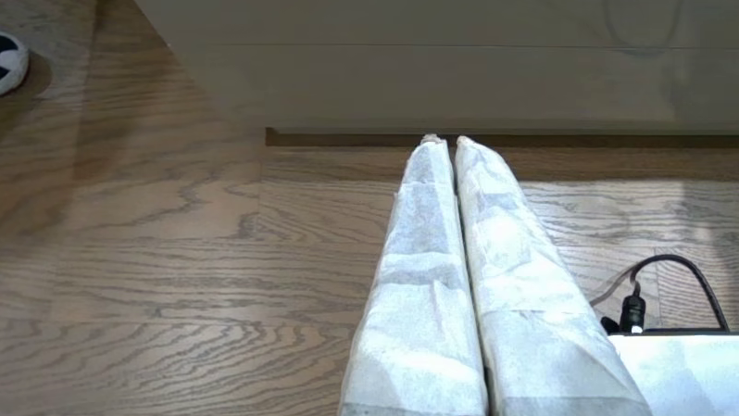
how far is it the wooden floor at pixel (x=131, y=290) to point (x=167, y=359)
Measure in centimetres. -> 12.0cm
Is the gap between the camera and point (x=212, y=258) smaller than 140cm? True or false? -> true
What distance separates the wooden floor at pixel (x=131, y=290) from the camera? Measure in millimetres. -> 941mm
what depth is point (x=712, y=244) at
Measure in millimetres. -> 924mm
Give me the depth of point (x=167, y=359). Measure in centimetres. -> 91.6cm
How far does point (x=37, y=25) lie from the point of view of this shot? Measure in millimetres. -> 1056mm
